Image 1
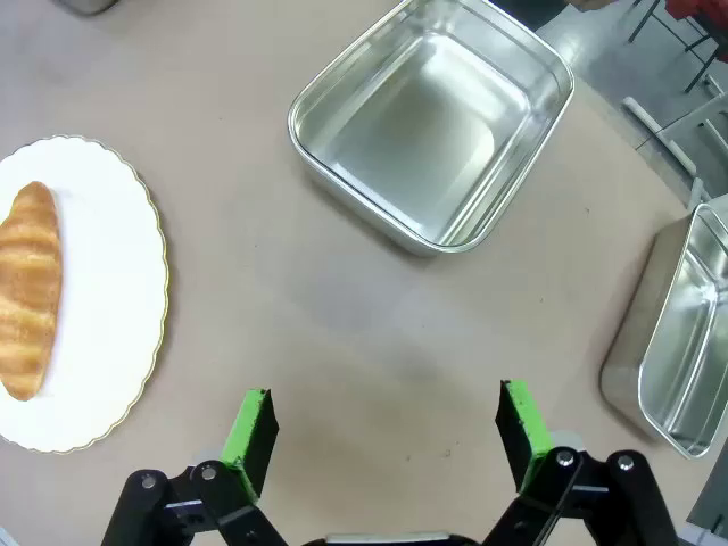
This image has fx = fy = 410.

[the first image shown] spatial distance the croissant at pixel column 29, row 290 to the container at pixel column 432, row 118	0.292 m
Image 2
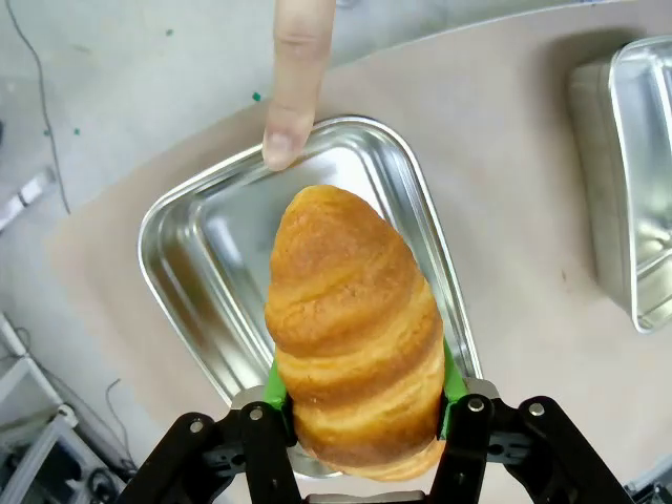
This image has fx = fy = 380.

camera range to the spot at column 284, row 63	0.115 m
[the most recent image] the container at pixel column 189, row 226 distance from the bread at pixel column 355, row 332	0.136 m
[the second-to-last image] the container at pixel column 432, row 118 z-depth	0.270 m
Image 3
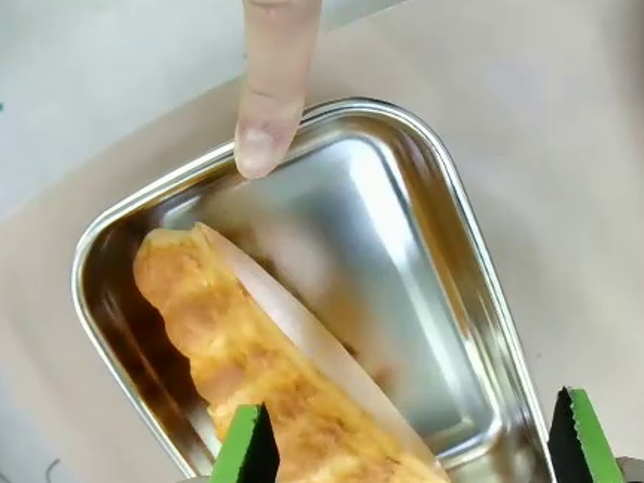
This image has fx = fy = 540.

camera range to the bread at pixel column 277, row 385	0.168 m
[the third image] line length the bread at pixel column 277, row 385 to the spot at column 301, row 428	0.016 m
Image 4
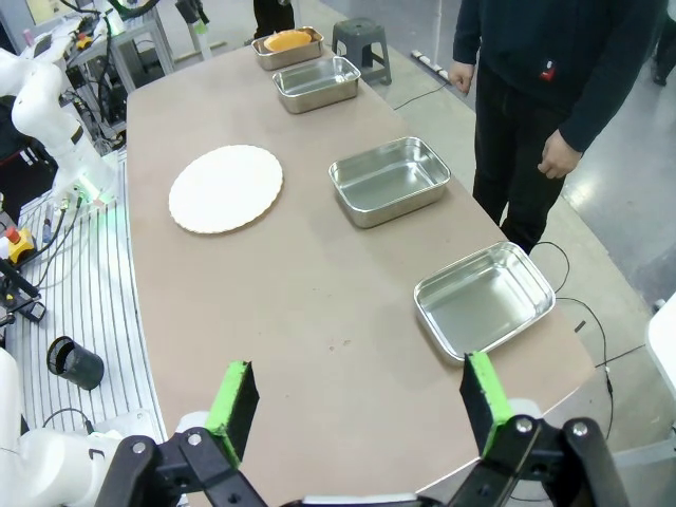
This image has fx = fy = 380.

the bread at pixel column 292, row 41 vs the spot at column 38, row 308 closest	the spot at column 38, row 308
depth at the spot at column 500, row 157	1.059 m
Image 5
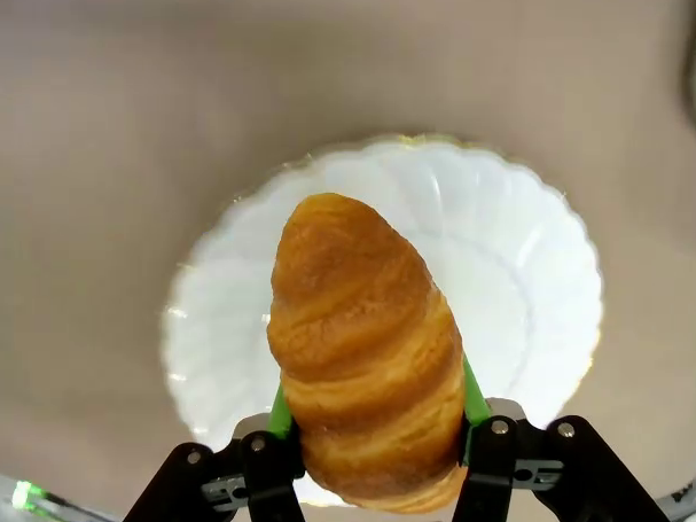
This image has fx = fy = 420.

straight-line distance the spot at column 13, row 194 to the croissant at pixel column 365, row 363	0.168 m
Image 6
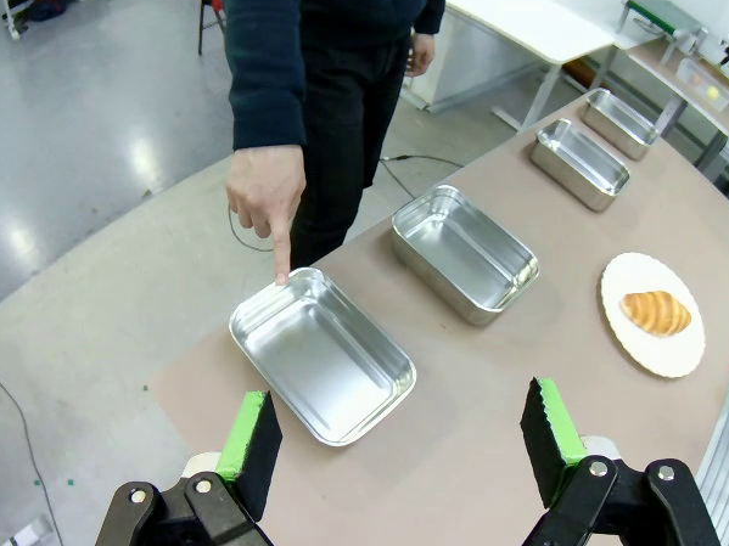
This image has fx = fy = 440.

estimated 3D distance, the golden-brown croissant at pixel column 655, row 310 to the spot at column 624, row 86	3.202 m
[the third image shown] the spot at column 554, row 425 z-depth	0.128 m
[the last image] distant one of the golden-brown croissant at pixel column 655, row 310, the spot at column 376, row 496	the golden-brown croissant at pixel column 655, row 310
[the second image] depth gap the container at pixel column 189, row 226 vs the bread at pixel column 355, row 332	0.099 m
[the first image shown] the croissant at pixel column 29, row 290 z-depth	0.193 m
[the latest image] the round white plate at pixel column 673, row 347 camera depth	0.561 m
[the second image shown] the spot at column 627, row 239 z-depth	0.172 m
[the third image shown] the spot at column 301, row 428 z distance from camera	0.166 m
